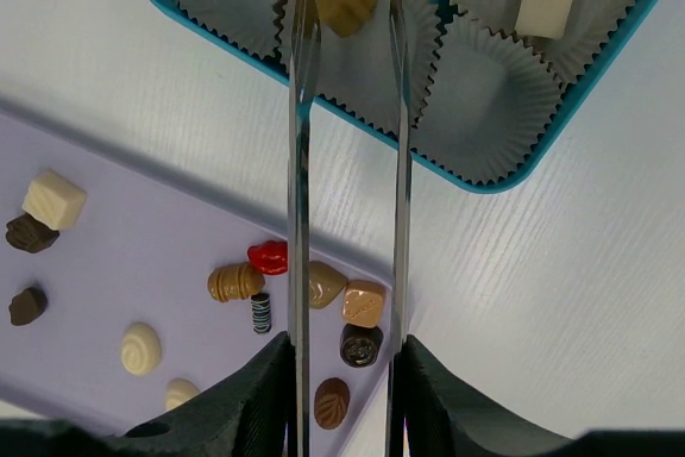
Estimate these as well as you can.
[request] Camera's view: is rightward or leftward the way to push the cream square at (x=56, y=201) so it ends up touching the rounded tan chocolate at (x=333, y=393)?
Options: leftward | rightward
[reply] rightward
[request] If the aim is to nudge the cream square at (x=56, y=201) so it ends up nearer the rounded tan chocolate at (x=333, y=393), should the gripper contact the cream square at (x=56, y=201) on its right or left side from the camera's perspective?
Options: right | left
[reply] left
